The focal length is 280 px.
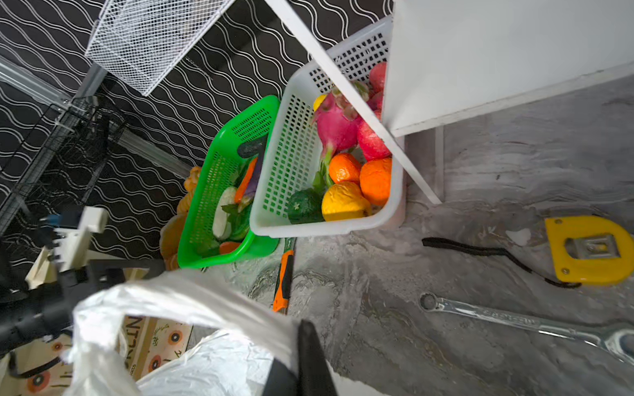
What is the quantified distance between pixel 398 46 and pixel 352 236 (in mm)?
263

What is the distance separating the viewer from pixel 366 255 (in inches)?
16.66

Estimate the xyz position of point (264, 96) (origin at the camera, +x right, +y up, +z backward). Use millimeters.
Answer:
(-131, 232, -647)

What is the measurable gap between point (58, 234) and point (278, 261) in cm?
33.3

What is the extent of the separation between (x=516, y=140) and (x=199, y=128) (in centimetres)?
73.0

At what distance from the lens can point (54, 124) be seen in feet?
2.170

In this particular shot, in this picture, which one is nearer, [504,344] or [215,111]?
[504,344]

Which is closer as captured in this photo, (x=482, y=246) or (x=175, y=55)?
(x=482, y=246)

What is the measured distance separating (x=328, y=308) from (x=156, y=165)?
75.1 centimetres

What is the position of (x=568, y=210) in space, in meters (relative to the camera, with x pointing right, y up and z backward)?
(0.255, -0.011, -0.300)

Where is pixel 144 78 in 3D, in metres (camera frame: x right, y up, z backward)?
(-0.300, 0.194, -0.445)

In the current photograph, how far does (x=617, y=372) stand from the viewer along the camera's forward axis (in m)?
0.245

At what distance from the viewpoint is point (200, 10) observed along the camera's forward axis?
0.341m

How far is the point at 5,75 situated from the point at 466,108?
973mm

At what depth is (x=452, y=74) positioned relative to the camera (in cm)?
25.0

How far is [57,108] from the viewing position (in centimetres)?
67.3

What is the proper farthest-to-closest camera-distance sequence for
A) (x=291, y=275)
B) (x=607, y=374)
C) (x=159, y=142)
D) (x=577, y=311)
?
(x=159, y=142)
(x=291, y=275)
(x=577, y=311)
(x=607, y=374)

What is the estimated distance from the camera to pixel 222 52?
55.7cm

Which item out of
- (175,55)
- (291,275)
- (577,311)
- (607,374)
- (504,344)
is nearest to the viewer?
(607,374)

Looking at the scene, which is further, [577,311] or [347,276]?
[347,276]

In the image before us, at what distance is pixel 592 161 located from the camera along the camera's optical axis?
304 millimetres

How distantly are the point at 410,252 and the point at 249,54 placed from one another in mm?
477

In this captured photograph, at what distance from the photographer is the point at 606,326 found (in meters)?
0.257
